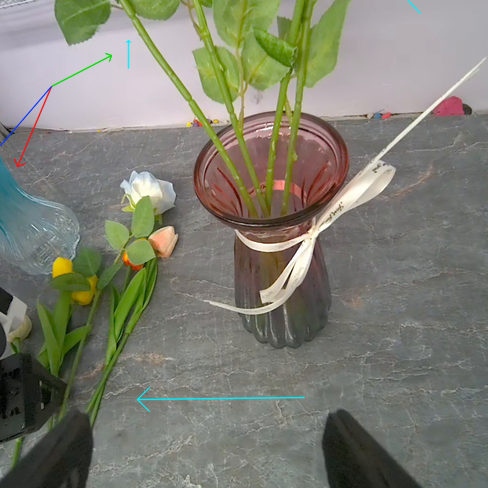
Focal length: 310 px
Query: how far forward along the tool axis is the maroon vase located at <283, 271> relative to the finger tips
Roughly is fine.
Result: Something like 141 millimeters.
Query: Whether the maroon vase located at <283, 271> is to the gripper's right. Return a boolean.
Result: true
